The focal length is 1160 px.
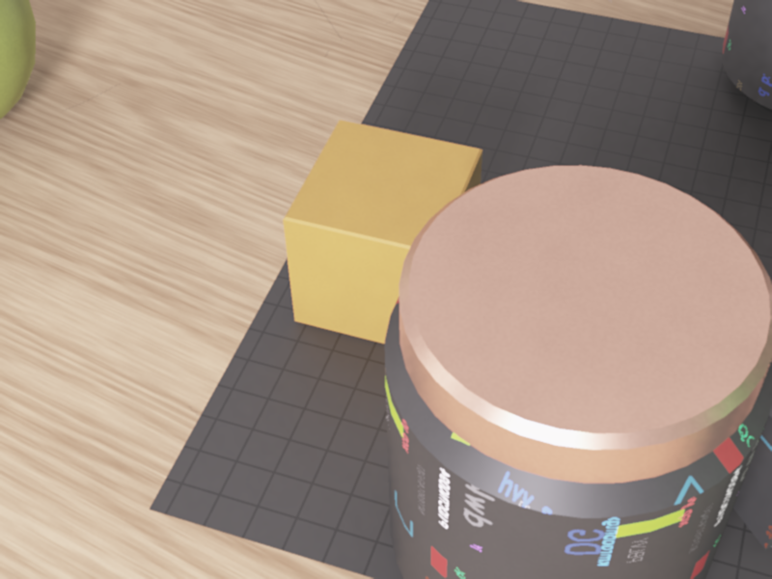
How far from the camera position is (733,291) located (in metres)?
0.226

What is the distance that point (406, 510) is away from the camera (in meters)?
0.257

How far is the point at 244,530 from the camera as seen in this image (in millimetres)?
301

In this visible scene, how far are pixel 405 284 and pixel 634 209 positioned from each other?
52 mm

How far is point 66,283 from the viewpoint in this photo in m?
0.361

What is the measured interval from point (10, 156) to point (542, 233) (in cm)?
23.3

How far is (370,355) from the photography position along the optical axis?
0.338m

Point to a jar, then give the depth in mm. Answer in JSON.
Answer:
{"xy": [573, 380], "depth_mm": 213}

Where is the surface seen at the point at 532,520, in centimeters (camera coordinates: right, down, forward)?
(2.8, 4.4, 22.0)

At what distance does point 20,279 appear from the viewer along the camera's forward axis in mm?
362

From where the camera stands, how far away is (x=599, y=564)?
0.752 ft

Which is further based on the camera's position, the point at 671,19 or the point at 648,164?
the point at 671,19

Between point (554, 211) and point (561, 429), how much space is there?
0.055m

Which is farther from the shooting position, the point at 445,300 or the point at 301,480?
the point at 301,480

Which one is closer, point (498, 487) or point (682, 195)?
point (498, 487)

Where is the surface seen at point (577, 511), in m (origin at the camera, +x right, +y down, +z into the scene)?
(0.036, 0.042, 0.216)

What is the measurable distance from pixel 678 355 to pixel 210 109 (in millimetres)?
244

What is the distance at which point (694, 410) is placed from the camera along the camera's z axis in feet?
0.681
